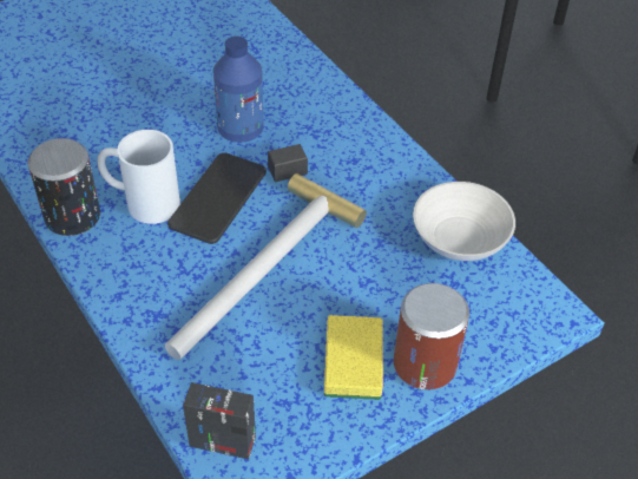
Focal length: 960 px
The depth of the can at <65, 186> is 117.4 cm.
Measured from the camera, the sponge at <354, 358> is 109.9 cm away.
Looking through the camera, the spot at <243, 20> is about 155.6 cm away.
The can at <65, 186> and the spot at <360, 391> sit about 43.7 cm from each other.
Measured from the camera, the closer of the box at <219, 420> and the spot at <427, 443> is the box at <219, 420>.
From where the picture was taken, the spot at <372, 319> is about 113.6 cm away.
